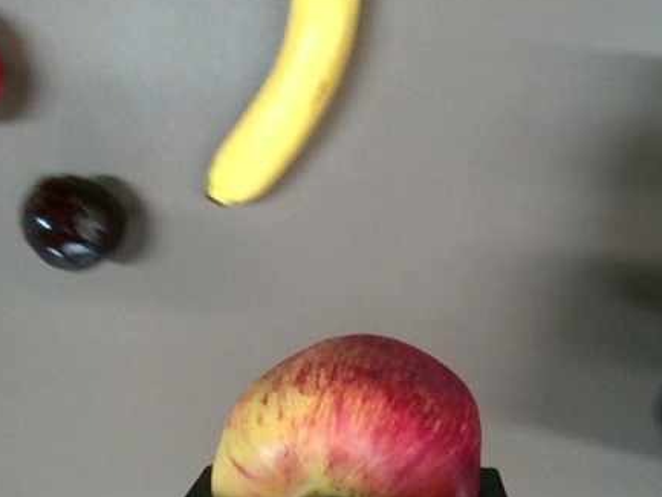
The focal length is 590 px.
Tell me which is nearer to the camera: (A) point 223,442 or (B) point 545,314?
(A) point 223,442

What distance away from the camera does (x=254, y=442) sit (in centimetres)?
12.5

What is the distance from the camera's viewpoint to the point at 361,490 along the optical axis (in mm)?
118

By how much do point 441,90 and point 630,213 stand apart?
143 mm

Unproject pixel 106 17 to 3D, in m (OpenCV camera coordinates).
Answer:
(-0.140, -0.144, 0.395)

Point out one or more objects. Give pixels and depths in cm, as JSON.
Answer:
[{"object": "apple", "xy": [347, 490], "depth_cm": 11.9}, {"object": "small dark fruit", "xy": [72, 220], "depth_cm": 38.1}, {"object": "banana", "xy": [294, 61], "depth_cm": 33.9}]

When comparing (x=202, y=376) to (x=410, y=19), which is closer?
(x=410, y=19)

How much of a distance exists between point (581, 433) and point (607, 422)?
0.065 feet

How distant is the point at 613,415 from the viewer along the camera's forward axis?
0.397 meters

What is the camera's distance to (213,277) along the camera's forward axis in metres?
0.427

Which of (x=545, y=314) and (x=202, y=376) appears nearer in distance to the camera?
(x=545, y=314)

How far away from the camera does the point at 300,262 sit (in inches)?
16.23

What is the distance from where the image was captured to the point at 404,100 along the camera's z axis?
0.373m

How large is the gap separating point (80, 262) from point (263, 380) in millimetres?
287

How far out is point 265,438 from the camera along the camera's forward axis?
124 mm

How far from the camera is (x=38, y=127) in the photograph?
42.2 centimetres

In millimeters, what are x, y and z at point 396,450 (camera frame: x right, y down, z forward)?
(13, 42, 119)

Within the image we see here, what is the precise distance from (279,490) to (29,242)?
326 mm
